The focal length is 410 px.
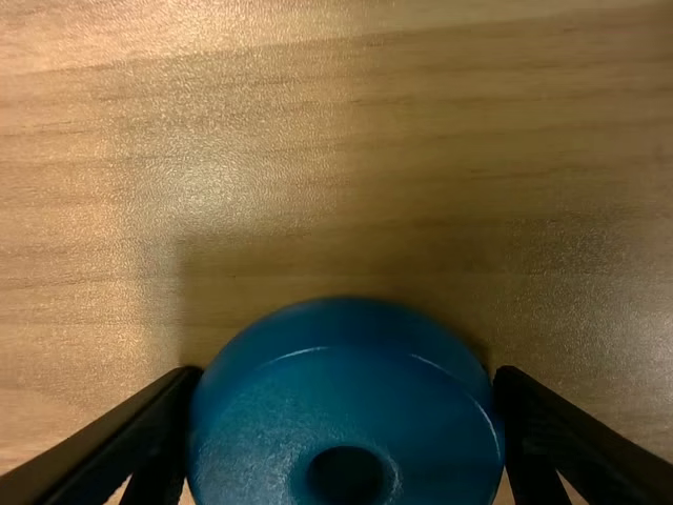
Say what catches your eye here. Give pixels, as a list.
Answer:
- dark blue ring (258, 422)

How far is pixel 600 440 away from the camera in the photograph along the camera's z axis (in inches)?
2.36

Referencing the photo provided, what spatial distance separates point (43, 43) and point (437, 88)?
70mm

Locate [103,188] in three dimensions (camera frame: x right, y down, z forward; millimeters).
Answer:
(-46, -12, 79)

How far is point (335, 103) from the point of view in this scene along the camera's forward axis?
0.247 ft

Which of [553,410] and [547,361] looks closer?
[553,410]

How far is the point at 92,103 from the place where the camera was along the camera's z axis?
7.4cm

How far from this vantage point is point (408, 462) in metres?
0.080

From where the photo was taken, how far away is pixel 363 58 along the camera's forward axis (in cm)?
7.3

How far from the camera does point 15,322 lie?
3.48 inches

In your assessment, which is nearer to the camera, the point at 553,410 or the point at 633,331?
the point at 553,410

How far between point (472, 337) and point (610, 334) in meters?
0.032

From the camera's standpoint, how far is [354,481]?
0.280ft

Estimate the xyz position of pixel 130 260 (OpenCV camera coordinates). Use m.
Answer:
(-0.043, 0.002, 0.084)

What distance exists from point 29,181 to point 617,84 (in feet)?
0.370

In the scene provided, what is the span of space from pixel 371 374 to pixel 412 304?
0.021 metres

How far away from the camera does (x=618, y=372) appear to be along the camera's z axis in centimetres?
9.7

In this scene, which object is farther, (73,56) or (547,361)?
(547,361)
